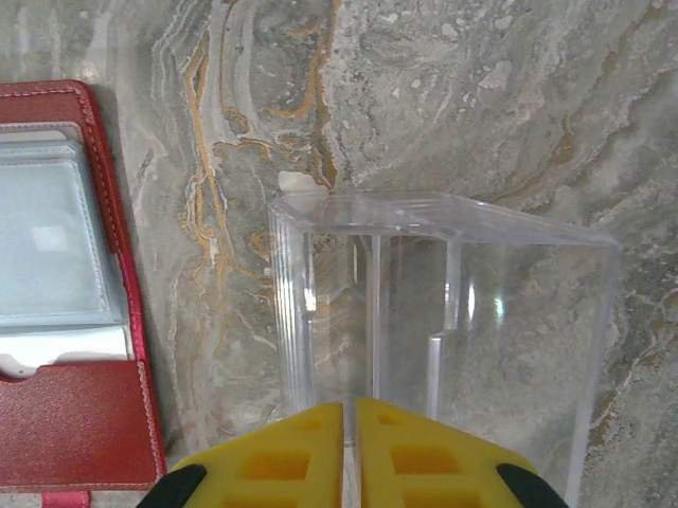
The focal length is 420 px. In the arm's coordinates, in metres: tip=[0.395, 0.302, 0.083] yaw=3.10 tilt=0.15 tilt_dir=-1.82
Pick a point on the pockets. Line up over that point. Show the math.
Pockets: at (53, 243)
Where the gripper would land: (337, 301)
Offset right in the image ≈ -0.096 m
Offset up in the image ≈ 0.026 m
Image right, in the arm's axes = (cos(yaw), sin(yaw)) = (cos(3.10), sin(3.10)) = (-0.999, 0.042)
Image up, in the arm's axes = (-sin(yaw), cos(yaw)) = (-0.042, -0.999)
Move = offset right × image right + offset up × image up = -0.096 × (-0.999, 0.042) + 0.026 × (-0.042, -0.999) = (0.095, -0.030) m
New position = tip + move = (0.395, 0.302) + (0.095, -0.030) = (0.490, 0.272) m
Distance to move = √(0.095² + (-0.030)²) = 0.100 m
Lined up before moving (within 0.02 m)? 0.100 ≥ 0.02, so no
